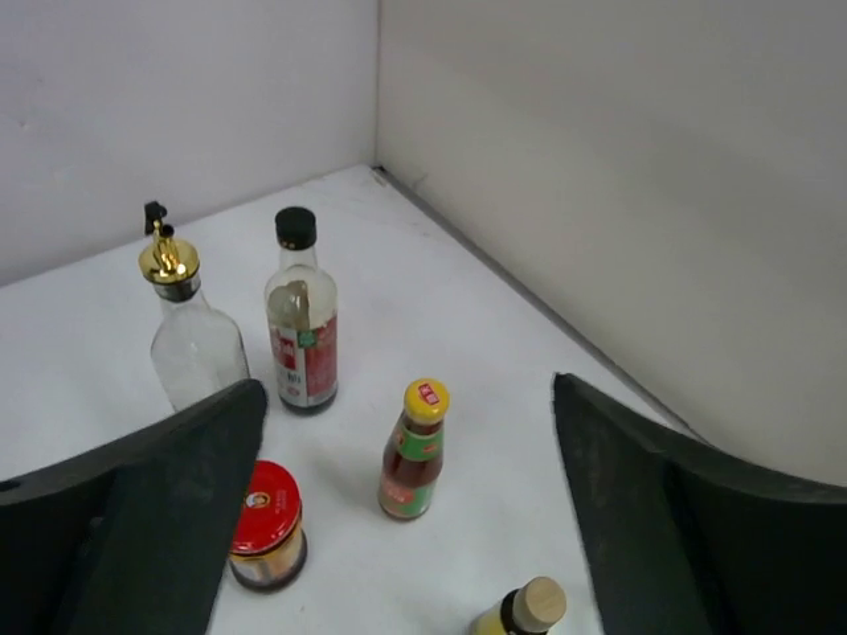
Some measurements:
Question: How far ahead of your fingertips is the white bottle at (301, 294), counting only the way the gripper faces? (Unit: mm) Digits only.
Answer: 217

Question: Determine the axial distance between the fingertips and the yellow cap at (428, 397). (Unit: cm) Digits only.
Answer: 11.8

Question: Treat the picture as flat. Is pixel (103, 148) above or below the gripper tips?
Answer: above

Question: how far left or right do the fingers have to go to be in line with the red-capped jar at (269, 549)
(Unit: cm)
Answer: left 10.2

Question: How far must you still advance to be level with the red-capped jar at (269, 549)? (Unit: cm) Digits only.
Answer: 2.8

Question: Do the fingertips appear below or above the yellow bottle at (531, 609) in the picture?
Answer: above

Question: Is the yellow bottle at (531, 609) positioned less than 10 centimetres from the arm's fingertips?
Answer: no

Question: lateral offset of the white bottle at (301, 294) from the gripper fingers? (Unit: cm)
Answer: left 9.8

